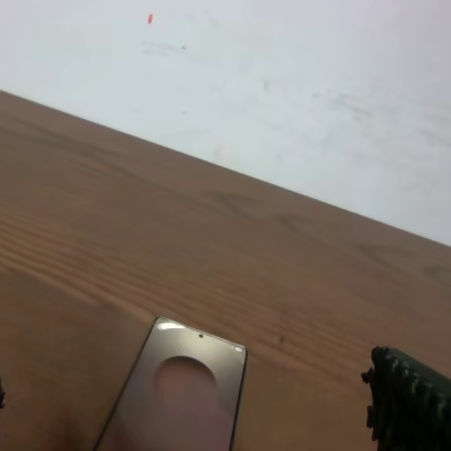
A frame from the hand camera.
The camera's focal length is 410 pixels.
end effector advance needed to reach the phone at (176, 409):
11.2 cm
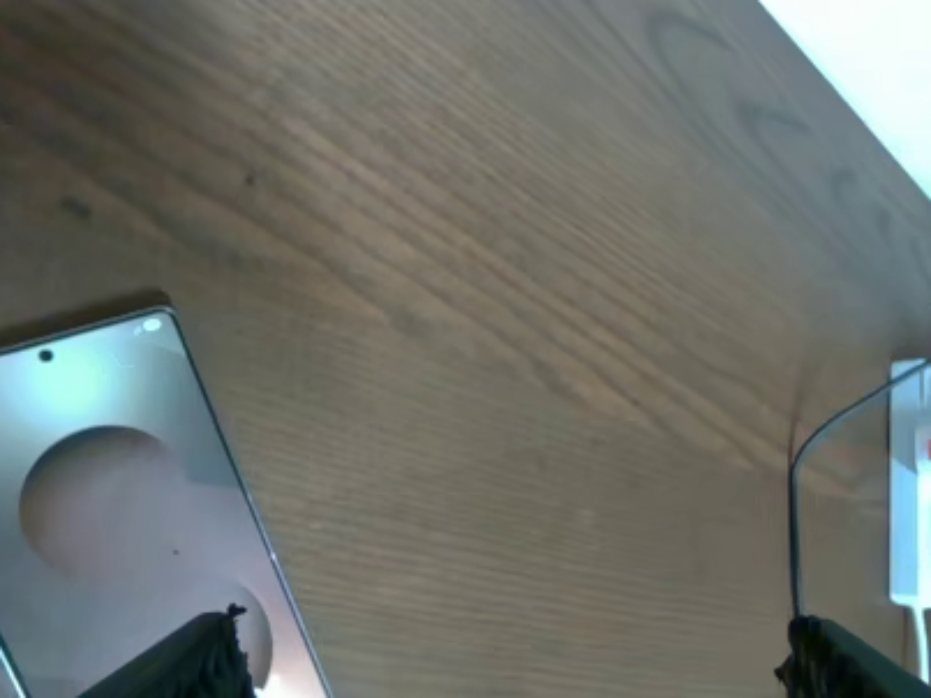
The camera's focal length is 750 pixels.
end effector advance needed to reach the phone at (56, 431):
11.5 cm
